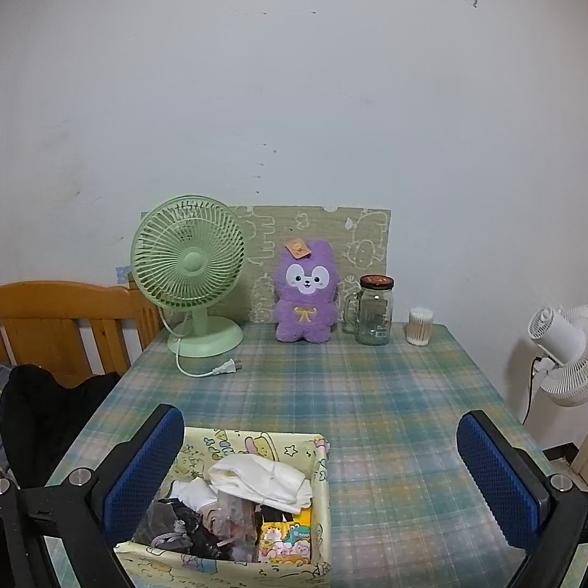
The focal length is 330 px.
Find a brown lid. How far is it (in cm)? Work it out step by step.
Position in the image: (381, 283)
Edge pixels: (359, 282), (393, 282)
Apparent size = 393 - 359 = 34 px
Physical size ≈ 7.2 cm
Distance from the camera = focal length * physical size / apparent size = 330 * 7.2 / 34 = 69.9 cm
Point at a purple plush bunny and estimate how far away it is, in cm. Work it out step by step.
Position in the image: (307, 283)
Edge pixels: (276, 291), (336, 291)
Apparent size = 336 - 276 = 60 px
Physical size ≈ 13.1 cm
Distance from the camera = focal length * physical size / apparent size = 330 * 13.1 / 60 = 72.0 cm
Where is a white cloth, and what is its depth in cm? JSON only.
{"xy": [247, 476], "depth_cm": 26.3}
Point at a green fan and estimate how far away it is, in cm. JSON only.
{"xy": [187, 244], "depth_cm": 53.6}
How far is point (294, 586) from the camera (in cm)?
19.5
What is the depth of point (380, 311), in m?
0.701
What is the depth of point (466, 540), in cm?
27.9
